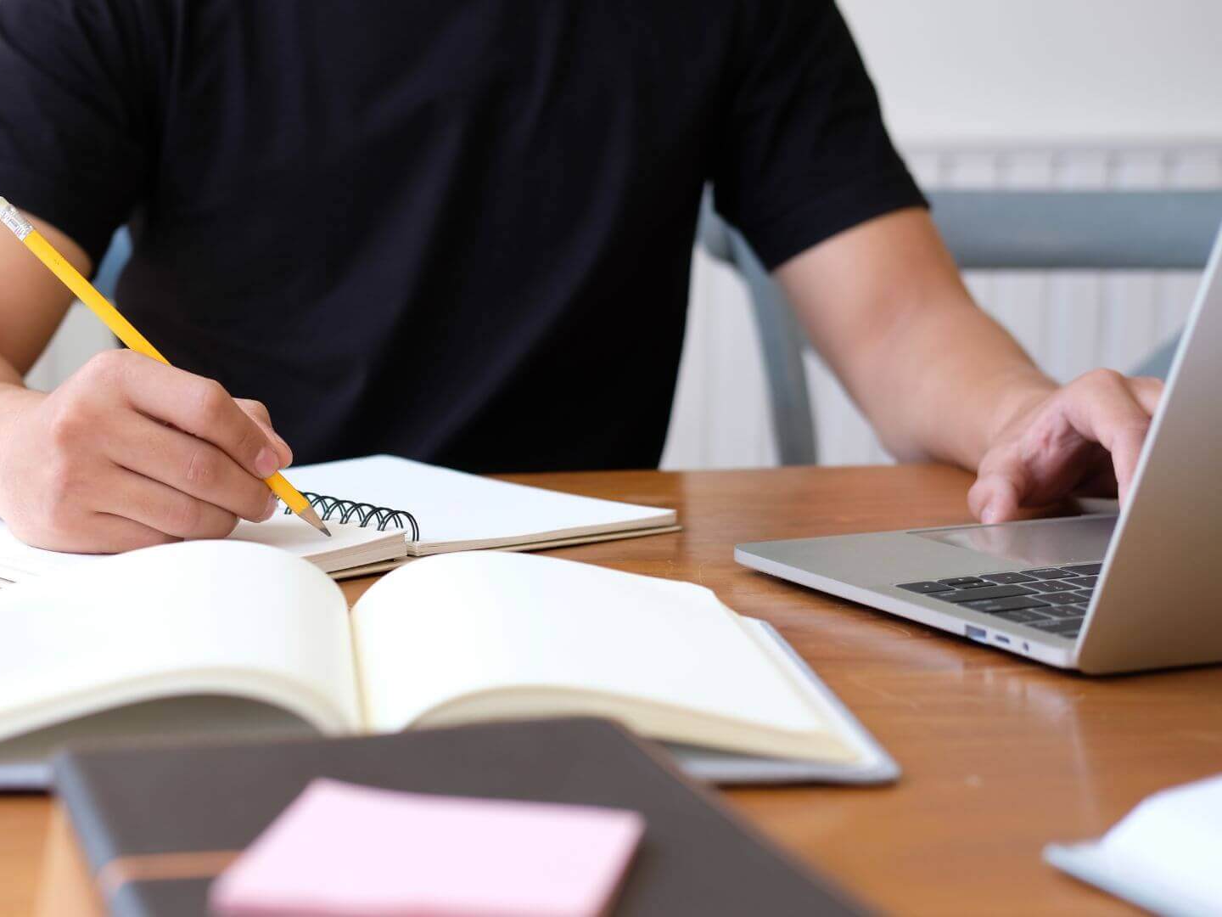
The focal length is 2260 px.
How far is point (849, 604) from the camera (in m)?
0.775
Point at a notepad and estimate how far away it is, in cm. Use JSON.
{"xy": [354, 656], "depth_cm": 66.0}
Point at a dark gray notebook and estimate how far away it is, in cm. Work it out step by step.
Position in the image: (445, 764)
Opposite edges: (61, 790), (855, 908)
Size in pixels = sqrt((855 - 61)**2 + (908 - 790)**2) = 803 px
Actual size ~ 18.8 cm
Distance from the camera = focal length * actual size / size in pixels = 2260 * 18.8 / 803 = 52.9 cm
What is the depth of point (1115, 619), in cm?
68.1
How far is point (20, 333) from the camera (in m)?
1.136
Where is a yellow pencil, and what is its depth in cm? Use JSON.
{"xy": [126, 332], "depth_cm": 84.9}
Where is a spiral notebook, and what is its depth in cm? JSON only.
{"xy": [344, 501], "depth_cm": 88.2}
